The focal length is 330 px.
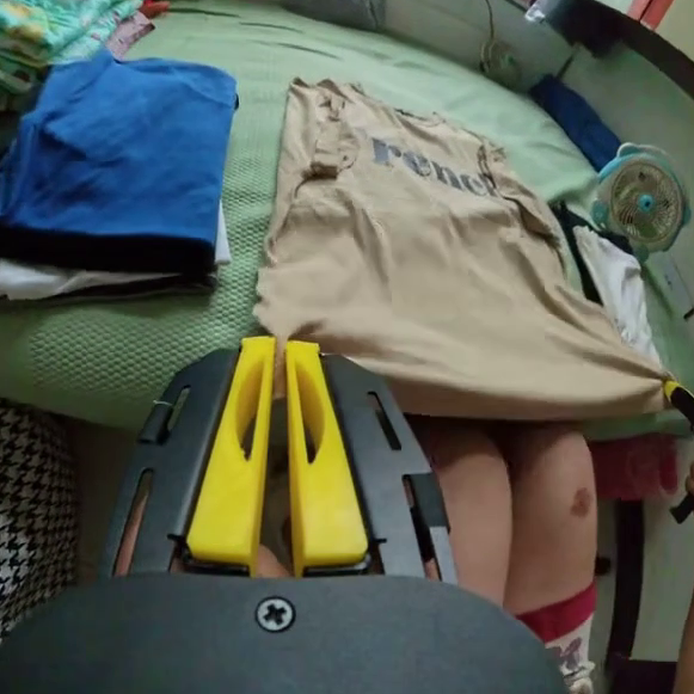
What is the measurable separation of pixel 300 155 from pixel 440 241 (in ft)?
0.756

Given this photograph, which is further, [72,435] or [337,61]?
[337,61]

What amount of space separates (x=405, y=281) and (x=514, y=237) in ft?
0.937

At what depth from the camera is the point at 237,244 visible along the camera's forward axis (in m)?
0.353

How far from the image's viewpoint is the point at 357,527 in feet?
0.222

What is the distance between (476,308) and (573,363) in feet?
0.651

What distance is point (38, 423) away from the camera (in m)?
0.366

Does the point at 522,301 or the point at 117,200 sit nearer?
the point at 117,200

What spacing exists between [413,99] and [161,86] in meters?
0.641

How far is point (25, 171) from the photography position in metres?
0.189

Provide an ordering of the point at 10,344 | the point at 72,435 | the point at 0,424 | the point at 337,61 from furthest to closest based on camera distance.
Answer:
the point at 337,61, the point at 72,435, the point at 0,424, the point at 10,344

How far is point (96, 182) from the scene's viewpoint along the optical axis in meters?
0.245

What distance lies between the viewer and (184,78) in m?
0.320

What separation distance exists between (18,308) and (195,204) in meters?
0.214

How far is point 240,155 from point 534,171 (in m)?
0.762

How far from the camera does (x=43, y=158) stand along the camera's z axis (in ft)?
0.669

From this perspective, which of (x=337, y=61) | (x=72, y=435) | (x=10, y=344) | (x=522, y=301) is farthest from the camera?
(x=337, y=61)

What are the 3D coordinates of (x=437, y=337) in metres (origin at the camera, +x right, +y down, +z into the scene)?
(0.106, -0.011, 0.387)

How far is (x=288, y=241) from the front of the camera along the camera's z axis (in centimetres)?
36.9

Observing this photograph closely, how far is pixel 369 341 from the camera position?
342 mm

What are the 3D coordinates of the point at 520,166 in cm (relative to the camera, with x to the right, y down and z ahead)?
(45.2, -44.7, 72.9)

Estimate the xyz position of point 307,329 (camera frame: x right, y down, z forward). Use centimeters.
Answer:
(-3.9, -1.8, 33.3)

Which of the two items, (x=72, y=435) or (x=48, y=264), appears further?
(x=72, y=435)
